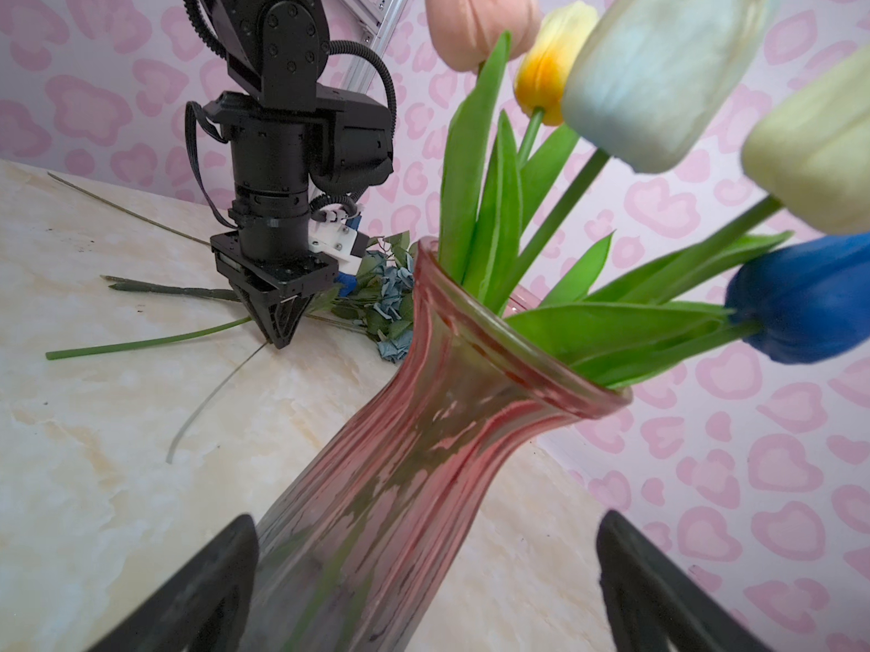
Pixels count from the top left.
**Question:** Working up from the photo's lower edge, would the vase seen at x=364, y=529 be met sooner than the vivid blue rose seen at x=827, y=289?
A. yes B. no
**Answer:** A

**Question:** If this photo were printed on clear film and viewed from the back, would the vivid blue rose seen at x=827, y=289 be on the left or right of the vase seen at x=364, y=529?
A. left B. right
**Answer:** A

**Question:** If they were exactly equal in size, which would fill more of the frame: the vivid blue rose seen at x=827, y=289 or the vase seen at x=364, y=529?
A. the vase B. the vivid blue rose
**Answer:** B

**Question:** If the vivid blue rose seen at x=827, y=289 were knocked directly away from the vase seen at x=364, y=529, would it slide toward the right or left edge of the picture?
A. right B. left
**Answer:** A

